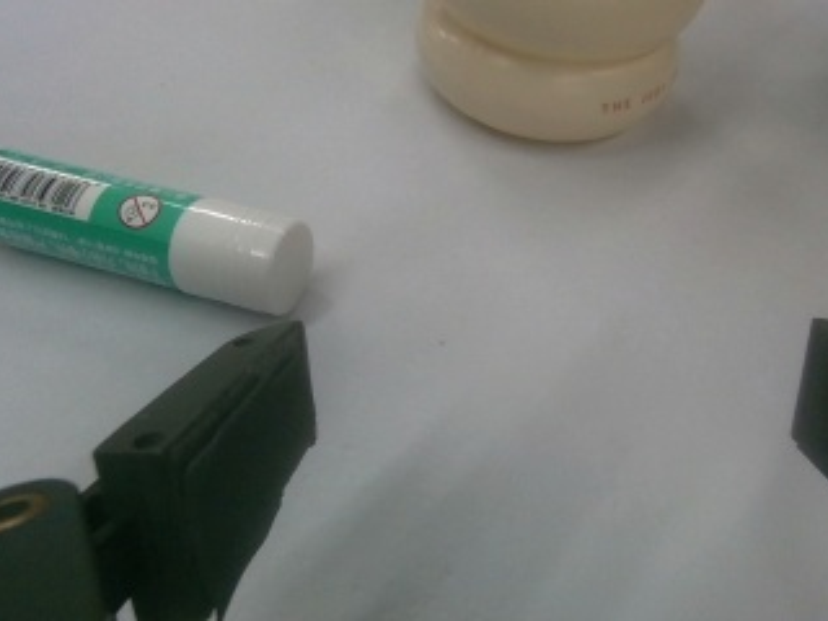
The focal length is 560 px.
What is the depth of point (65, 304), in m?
0.145
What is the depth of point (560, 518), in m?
0.126
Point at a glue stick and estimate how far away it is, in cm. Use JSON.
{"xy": [216, 249], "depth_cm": 13.4}
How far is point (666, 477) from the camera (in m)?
0.135
